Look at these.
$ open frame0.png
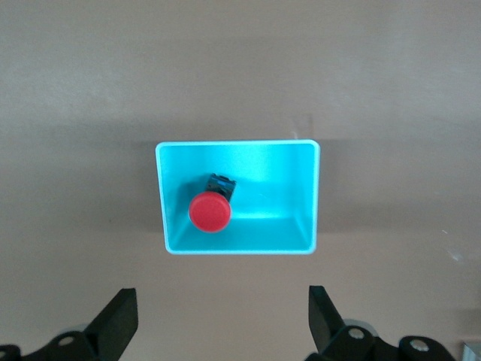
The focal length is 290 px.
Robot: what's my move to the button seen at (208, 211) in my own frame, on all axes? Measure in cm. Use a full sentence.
I can touch the button seen at (208, 211) with my fingertips by moving 2.0 cm to the left, 2.9 cm up and 9.7 cm forward.

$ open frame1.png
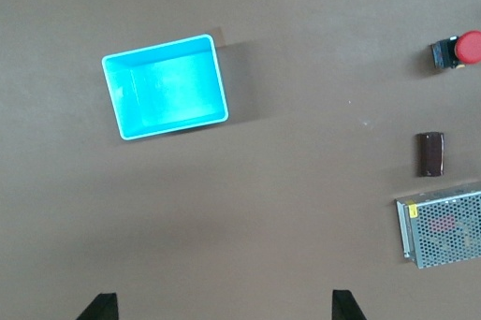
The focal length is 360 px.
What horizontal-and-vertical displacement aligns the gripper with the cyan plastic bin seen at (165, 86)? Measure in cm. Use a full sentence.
Aligning the claw with the cyan plastic bin seen at (165, 86) in the gripper frame takes 11.1 cm to the left and 14.1 cm up.

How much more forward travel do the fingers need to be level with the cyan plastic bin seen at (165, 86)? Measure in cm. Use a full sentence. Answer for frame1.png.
Counting only the direction the gripper points, the cyan plastic bin seen at (165, 86) is ahead of the jaw tips by 37.2 cm.

